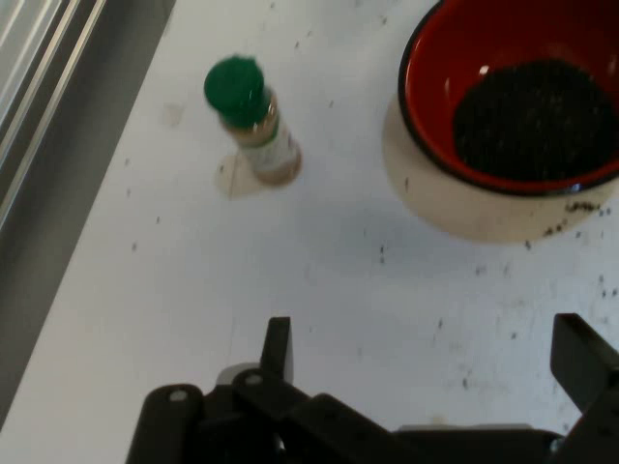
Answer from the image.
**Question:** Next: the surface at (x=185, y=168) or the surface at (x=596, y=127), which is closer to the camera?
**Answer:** the surface at (x=596, y=127)

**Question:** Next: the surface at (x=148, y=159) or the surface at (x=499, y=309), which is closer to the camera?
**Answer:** the surface at (x=499, y=309)

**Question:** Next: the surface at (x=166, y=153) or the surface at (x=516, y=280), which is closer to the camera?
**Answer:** the surface at (x=516, y=280)

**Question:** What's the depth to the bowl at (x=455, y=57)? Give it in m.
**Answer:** about 0.40 m

